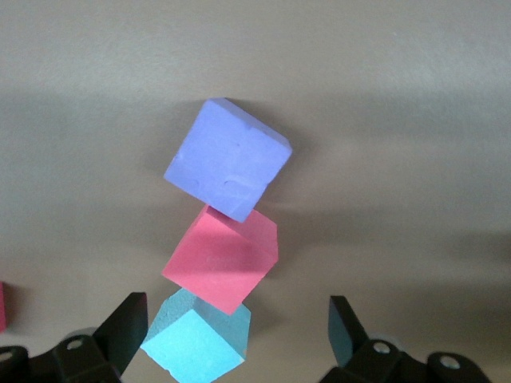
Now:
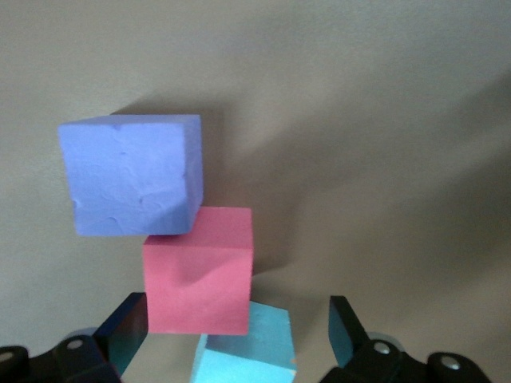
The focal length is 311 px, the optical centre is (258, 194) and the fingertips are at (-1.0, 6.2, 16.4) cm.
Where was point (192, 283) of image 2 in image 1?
[219, 258]
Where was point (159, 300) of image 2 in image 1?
[187, 255]
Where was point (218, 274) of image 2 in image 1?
[242, 262]
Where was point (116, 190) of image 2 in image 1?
[215, 165]
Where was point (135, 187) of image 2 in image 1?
[228, 170]
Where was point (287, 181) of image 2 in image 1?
[315, 222]
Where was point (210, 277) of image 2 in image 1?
[235, 261]
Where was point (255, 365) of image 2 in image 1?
[218, 340]
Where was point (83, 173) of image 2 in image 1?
[200, 140]
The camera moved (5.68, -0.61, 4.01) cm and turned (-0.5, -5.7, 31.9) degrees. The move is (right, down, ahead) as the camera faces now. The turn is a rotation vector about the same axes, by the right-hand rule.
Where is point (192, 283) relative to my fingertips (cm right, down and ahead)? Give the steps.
In image 1: (219, 258)
Lens distortion: small
With the camera's turn undone = (219, 258) rotated by (0.5, 5.7, -31.9) degrees = (287, 258)
Disparity in x = 287 - 192 = 95 px
Pixels from centre = 287 - 258 = 29 px
Depth = (focal length * move right - pixels from centre * move ahead) / disparity = (311 * 5.68 - 29 * 4.01) / 95 = (1766.48 - 116.29) / 95 = 1650.19 / 95 = 17.4 cm
Right of the camera = (x - centre x) * depth / focal length = (192 - 258) * 17.4 / 311 = -3.7 cm
Down from the camera = (y - centre y) * depth / focal length = (283 - 194) * 17.4 / 311 = 5.0 cm
Offset = (right, down, depth) - fingertips = (-3.7, 5.0, 17.4) - (-1.0, 6.2, 16.4) = (-2.7, -1.2, 1.0) cm
Would the fingertips close on that exact spot? maybe
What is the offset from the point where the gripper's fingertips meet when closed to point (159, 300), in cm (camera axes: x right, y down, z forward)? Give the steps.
In image 1: (187, 255)
Lens distortion: small
With the camera's turn undone = (187, 255) rotated by (0.5, 5.7, -31.9) degrees = (259, 271)
Disparity in x = 259 - 159 = 100 px
Pixels from centre = 259 - 258 = 1 px
Depth = (focal length * move right - pixels from centre * move ahead) / disparity = (311 * 5.68 - 1 * 4.01) / 100 = (1766.48 - 4.01) / 100 = 1762.47 / 100 = 17.6 cm
Right of the camera = (x - centre x) * depth / focal length = (159 - 258) * 17.6 / 311 = -5.6 cm
Down from the camera = (y - centre y) * depth / focal length = (300 - 194) * 17.6 / 311 = 6.0 cm
Offset = (right, down, depth) - fingertips = (-5.6, 6.0, 17.6) - (-1.0, 6.2, 16.4) = (-4.6, -0.2, 1.2) cm
Would the fingertips close on that exact spot? maybe
